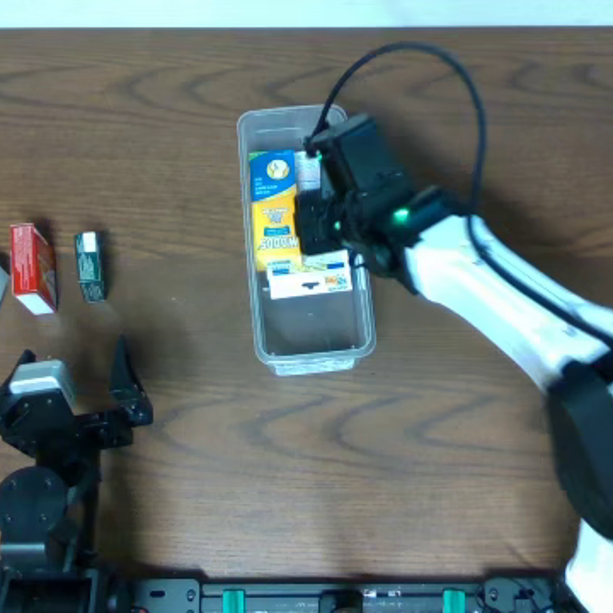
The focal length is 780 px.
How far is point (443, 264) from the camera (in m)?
0.59
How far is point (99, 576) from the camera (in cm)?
65.6
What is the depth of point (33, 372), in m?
0.77
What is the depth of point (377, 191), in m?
0.67
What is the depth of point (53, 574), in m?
0.65
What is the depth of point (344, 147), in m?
0.66
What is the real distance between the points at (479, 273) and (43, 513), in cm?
37.2
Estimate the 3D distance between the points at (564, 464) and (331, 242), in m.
0.36
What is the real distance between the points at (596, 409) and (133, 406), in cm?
41.6
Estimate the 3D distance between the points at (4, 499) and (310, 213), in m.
0.39
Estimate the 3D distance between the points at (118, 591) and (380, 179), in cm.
44.4
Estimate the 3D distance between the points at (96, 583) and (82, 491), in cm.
7.9
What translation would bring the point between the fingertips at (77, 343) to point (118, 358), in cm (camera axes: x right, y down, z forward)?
4.8, 1.3, -3.5
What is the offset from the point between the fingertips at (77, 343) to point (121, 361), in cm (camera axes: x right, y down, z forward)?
5.2, 1.6, -3.9
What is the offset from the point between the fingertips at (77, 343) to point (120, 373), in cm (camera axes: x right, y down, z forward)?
5.4, 2.6, -5.1
